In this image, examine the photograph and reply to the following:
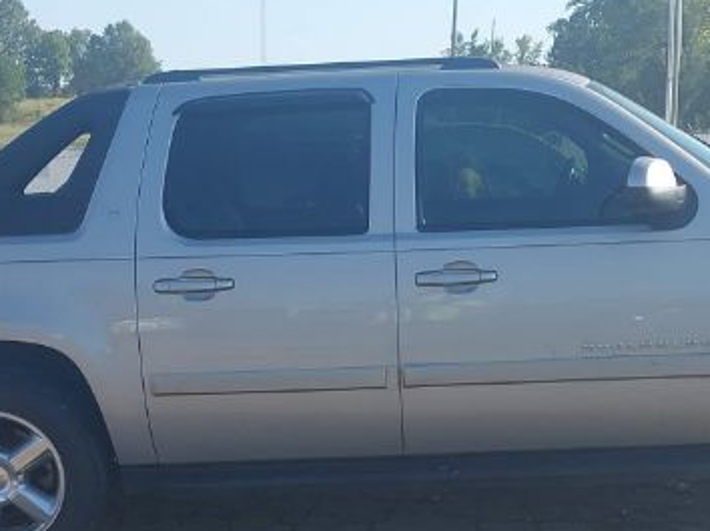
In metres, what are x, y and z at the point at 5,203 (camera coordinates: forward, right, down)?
(5.50, -1.37, -0.24)

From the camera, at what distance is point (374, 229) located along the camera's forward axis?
5322mm

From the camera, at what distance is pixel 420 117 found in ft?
18.0

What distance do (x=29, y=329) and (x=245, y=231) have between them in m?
0.90

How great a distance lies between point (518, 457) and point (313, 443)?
2.61 feet

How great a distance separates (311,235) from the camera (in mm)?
5350

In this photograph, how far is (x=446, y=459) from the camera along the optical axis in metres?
5.43

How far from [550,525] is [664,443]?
0.77 meters

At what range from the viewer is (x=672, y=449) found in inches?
212

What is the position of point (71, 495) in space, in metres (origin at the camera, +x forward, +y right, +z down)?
(5.36, -1.10, 0.89)

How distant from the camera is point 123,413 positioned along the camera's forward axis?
536 centimetres

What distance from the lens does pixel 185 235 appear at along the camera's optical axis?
17.6 feet

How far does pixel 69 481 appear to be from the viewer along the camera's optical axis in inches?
211

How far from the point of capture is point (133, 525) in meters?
6.11

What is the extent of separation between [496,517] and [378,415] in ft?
3.44

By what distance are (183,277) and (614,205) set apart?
1.64 metres

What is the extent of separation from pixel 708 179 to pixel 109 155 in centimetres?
231

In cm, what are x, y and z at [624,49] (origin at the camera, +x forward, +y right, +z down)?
(5743, 1087, -868)
